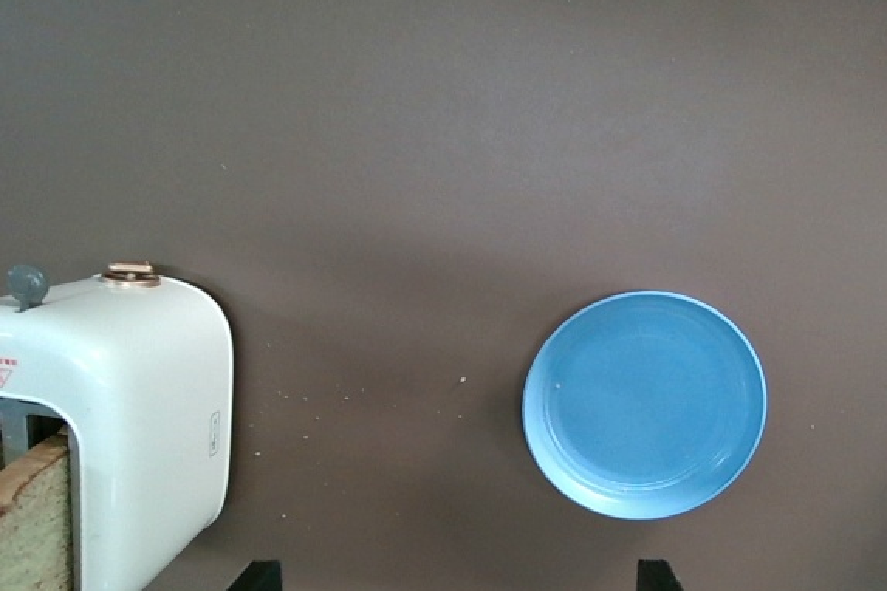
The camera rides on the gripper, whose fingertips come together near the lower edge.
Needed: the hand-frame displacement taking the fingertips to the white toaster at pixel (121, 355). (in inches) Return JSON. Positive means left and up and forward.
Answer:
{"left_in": 9, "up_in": 2, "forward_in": 8}
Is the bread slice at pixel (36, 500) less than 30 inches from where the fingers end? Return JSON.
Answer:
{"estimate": true}
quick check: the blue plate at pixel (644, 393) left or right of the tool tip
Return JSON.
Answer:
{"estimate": "right"}
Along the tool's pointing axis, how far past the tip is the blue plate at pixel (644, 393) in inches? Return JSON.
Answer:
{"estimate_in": 14}
